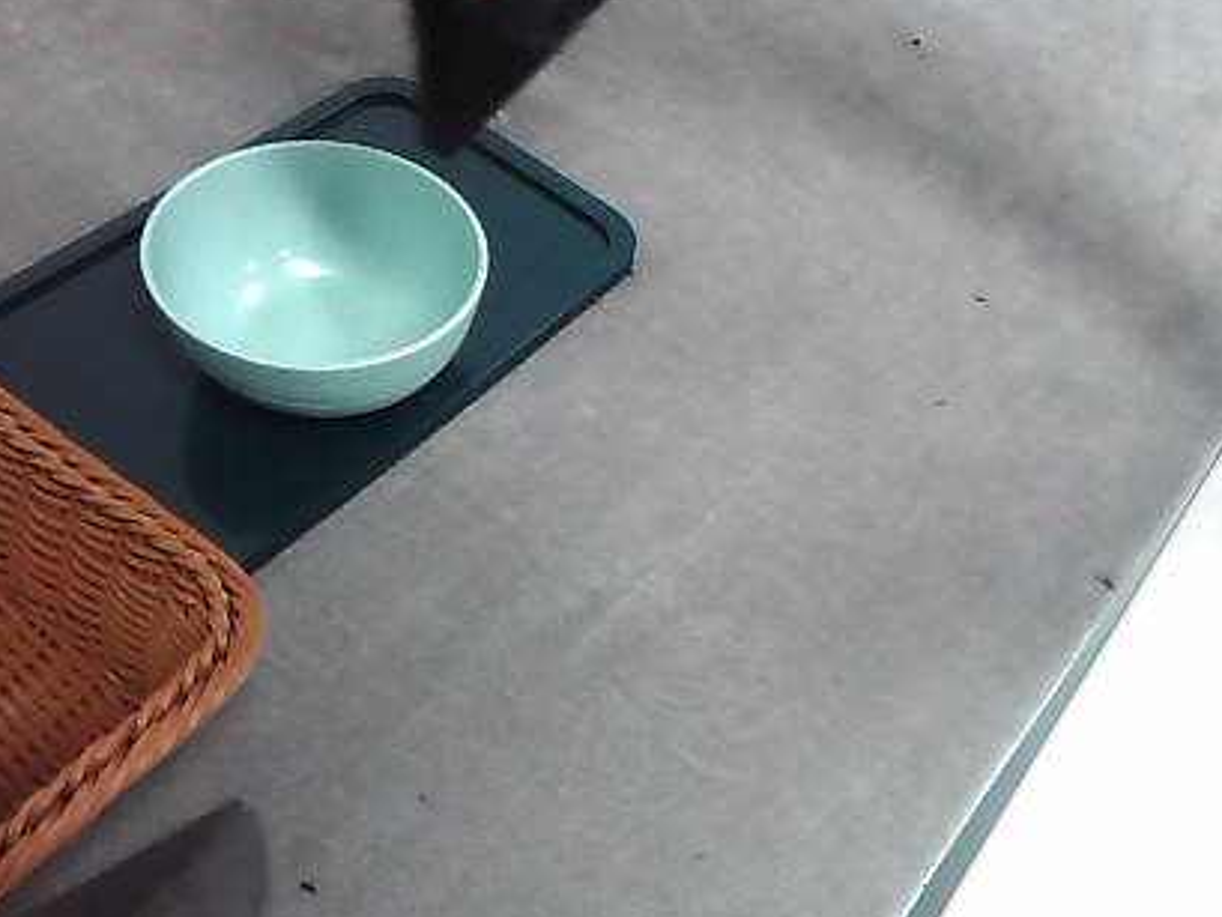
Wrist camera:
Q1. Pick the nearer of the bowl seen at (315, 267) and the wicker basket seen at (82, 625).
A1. wicker basket

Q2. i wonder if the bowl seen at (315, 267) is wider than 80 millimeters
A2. yes

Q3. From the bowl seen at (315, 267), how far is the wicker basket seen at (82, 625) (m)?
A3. 0.187

